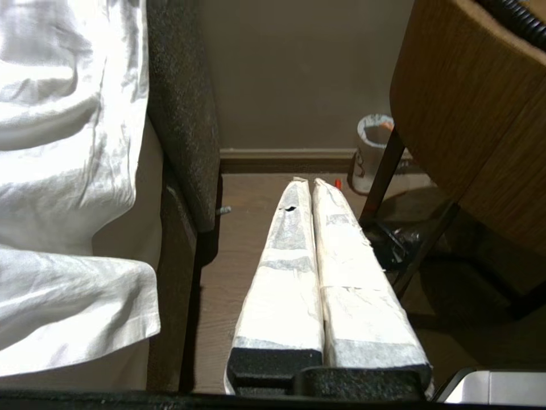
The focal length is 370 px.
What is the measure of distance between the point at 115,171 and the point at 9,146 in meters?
0.074

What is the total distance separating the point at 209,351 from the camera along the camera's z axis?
72.0 cm

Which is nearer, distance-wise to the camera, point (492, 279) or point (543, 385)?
point (543, 385)

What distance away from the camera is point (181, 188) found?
60.3cm

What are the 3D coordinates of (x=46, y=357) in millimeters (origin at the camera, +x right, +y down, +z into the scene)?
(-129, 87, 209)

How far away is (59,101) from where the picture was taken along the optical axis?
10.28 inches

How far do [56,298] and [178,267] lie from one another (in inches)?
14.81

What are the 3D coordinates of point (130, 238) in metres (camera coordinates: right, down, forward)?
(-0.148, 0.035, 0.385)

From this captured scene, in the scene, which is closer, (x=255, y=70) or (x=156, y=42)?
(x=156, y=42)

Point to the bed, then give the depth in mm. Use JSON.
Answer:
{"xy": [24, 170], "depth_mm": 220}

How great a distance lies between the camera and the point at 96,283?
0.227 metres

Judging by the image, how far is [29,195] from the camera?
0.217m

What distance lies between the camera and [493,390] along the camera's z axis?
459 mm

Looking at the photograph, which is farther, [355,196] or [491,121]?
[355,196]

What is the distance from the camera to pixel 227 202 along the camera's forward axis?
0.940 metres

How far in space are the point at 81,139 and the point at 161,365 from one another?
34.8cm

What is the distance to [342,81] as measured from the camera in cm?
75.8

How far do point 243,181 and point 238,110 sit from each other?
0.729ft
